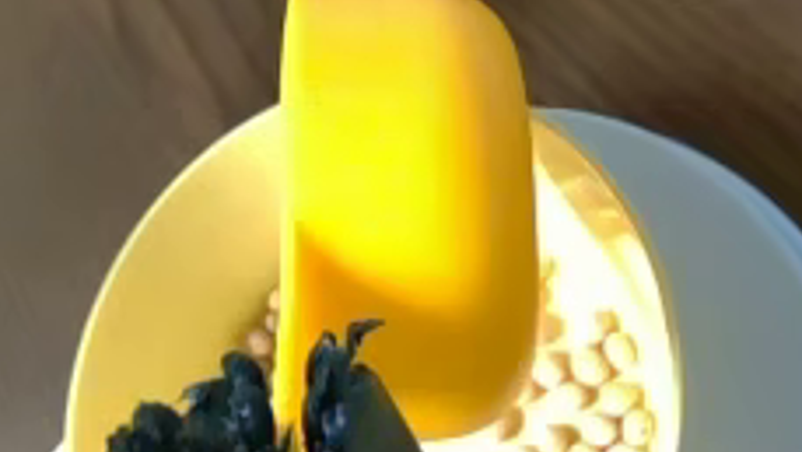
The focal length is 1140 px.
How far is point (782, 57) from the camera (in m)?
0.275
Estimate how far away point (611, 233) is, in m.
0.194
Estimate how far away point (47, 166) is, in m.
0.386
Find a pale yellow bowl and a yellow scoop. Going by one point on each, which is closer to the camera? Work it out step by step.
Pale yellow bowl: at (201, 261), depth ≈ 24.7 cm
Yellow scoop: at (411, 226), depth ≈ 12.9 cm
Depths: 12.9 < 24.7
Answer: yellow scoop
